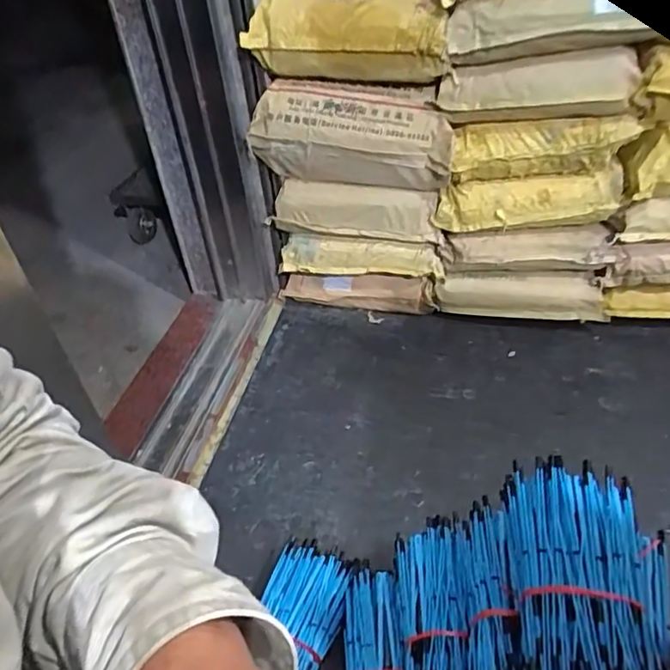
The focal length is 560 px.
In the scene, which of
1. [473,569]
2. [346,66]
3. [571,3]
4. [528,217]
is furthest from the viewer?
[528,217]

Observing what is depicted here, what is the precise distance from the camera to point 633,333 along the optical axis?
1.333 metres

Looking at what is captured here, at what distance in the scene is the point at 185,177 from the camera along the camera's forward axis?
1.364 meters

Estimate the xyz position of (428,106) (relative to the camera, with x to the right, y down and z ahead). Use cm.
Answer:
(20.1, -49.4, 120.3)

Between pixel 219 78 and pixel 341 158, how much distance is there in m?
0.315

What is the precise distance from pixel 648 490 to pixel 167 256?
5.655 feet

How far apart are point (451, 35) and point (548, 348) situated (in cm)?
73.1

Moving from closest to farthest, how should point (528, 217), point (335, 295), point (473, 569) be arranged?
point (473, 569) < point (528, 217) < point (335, 295)

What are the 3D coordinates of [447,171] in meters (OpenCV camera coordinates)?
(0.255, -0.370, 1.259)

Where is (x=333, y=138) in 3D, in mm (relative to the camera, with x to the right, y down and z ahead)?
(-3, -447, 1269)

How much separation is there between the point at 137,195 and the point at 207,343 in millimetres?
617

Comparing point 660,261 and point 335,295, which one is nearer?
point 660,261

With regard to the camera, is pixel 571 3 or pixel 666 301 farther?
pixel 666 301

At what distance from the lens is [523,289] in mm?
1371

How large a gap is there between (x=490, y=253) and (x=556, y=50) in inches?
17.48

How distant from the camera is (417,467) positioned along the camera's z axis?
3.757 ft

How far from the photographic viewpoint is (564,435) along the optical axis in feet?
3.891

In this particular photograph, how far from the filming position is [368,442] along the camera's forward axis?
1.174 metres

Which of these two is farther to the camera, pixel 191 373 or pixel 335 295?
pixel 335 295

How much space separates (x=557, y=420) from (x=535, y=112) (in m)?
0.658

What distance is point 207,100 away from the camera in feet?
4.079

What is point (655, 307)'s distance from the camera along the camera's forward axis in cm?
133.7

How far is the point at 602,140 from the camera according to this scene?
116.6 centimetres
